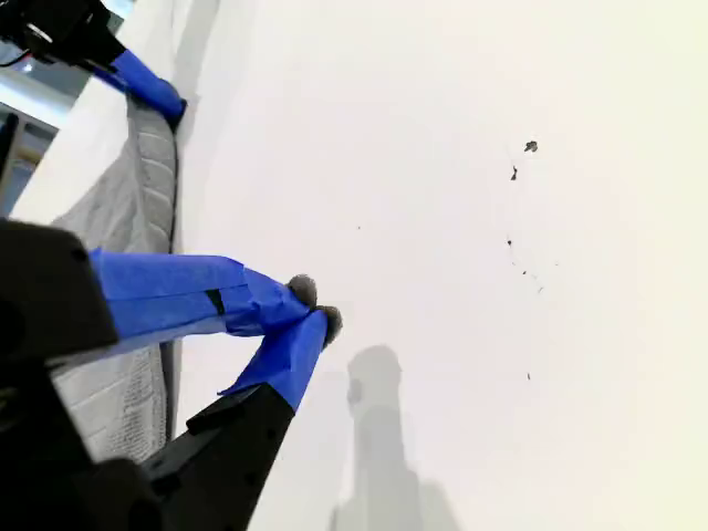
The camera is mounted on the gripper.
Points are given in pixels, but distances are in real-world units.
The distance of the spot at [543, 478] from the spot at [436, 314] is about 5 cm.
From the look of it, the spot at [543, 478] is 11 cm from the camera.
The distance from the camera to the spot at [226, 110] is 29 cm.
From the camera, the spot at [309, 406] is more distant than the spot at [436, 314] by 2 cm.
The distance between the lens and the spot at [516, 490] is 11 cm.
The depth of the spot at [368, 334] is 15 cm.
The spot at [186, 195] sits 29 cm from the camera.
